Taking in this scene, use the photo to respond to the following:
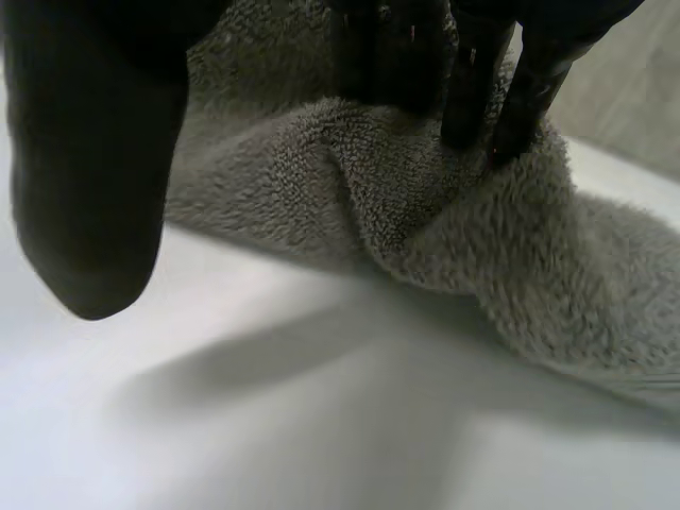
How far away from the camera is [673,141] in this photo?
1.591 feet

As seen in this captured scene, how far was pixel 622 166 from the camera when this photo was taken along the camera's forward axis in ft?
1.67

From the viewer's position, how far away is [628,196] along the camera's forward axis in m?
0.42

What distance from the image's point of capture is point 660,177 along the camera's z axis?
50.1 centimetres

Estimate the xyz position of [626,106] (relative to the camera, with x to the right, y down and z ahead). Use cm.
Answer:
(35.6, -17.8, 50.9)

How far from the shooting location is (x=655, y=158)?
0.50 m

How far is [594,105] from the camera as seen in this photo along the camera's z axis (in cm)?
53.3

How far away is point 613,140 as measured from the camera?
0.53 metres

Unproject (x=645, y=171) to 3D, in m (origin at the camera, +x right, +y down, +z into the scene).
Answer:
(0.380, -0.098, 0.510)

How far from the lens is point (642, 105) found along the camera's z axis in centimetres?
49.7

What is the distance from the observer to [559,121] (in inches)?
22.36
